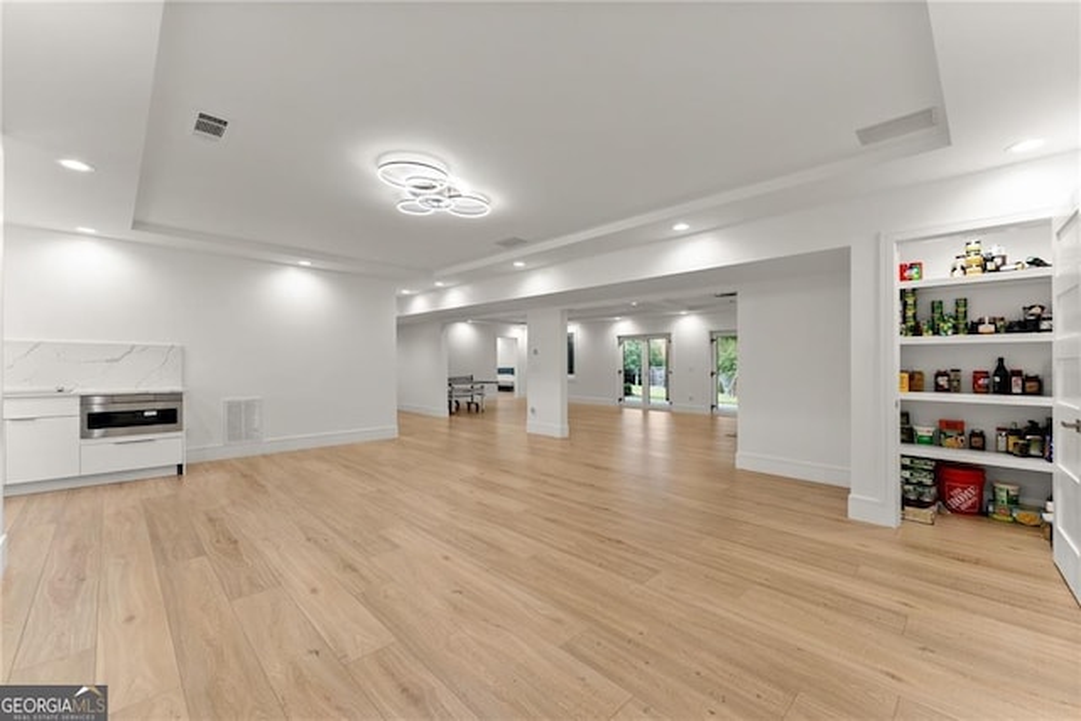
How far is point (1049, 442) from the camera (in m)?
3.216
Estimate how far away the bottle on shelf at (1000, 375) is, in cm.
342.6
